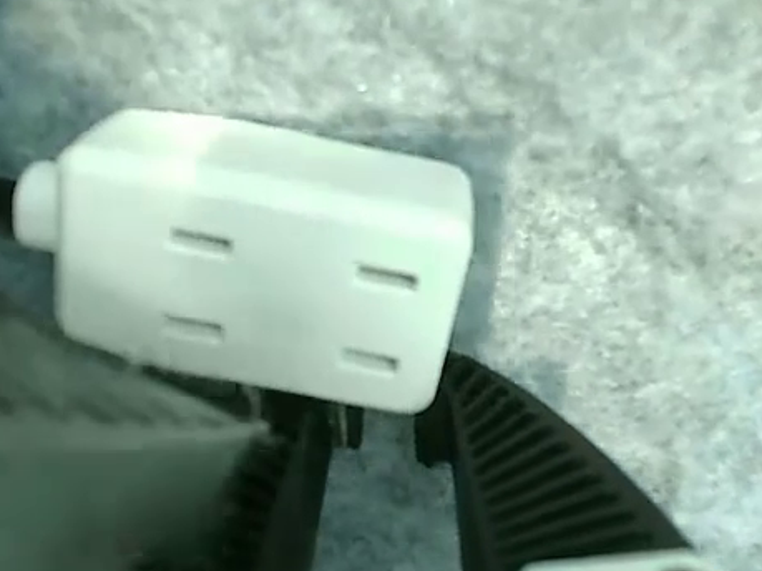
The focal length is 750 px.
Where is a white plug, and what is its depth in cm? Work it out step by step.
Position in the image: (251, 253)
Opposite edges: (14, 205), (458, 297)
Apparent size = sqrt((458 - 14)^2 + (297 - 205)^2) = 453 px
True size ≈ 5.4 cm
Distance from the camera = focal length * true size / apparent size = 750 * 5.4 / 453 = 8.9 cm
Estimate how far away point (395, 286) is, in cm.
8.9
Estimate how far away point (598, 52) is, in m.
0.096
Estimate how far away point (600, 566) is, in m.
0.076
